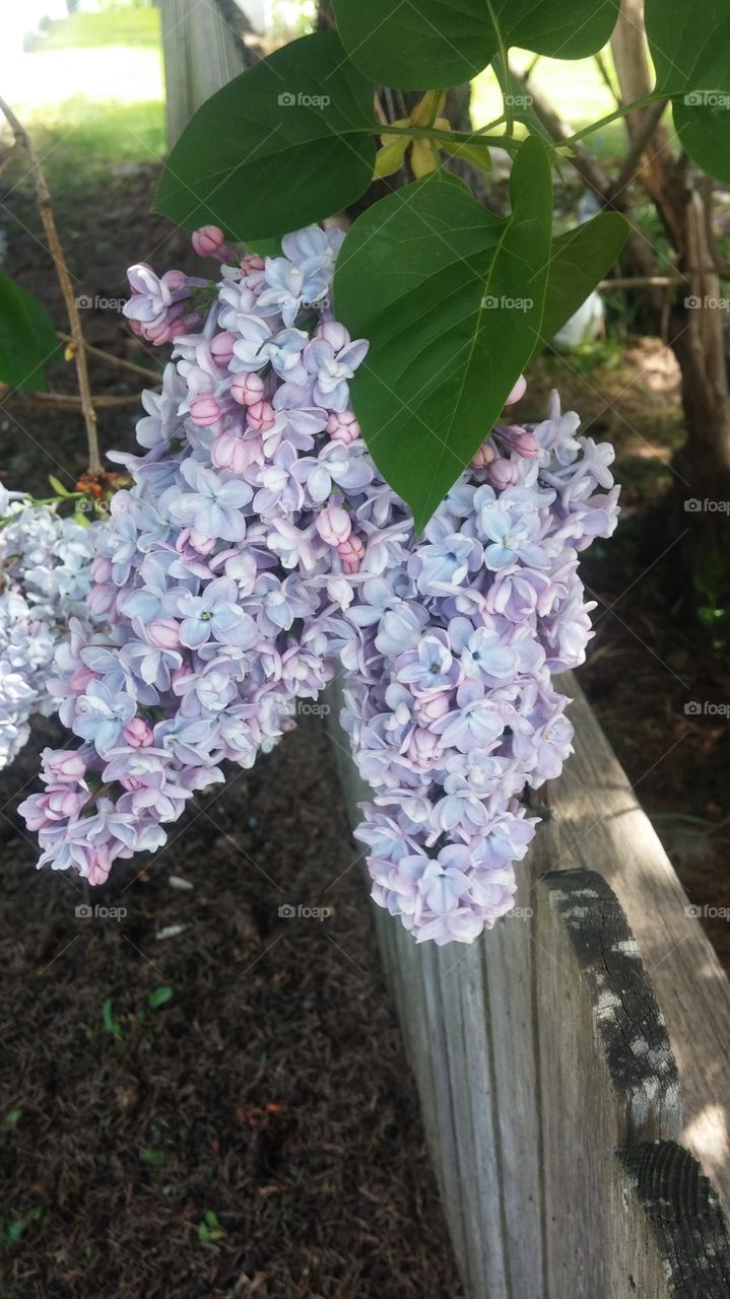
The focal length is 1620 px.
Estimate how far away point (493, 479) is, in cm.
38.2
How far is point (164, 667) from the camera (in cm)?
38.7
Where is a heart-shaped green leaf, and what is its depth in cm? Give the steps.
Location: (445, 320)
Edges: (417, 527), (526, 140)
Size in pixels = √((526 - 417)² + (527 - 140)²) = 402 px
Actual size ≈ 9.0 cm
Distance from the camera = focal length × actual size / size in pixels = 1620 × 9.0 / 402 = 36.3 cm
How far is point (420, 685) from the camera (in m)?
0.38
